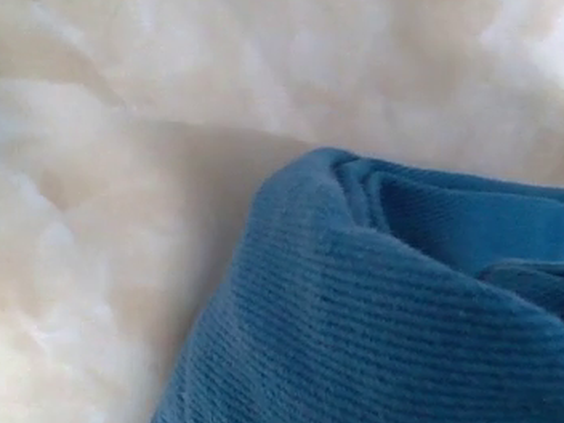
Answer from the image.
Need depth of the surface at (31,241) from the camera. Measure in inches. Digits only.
6
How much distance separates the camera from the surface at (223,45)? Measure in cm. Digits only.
17
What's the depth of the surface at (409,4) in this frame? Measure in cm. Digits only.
19
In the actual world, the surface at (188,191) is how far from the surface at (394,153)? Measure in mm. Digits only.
67
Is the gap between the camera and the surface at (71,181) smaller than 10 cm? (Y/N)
N
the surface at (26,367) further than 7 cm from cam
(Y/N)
Y
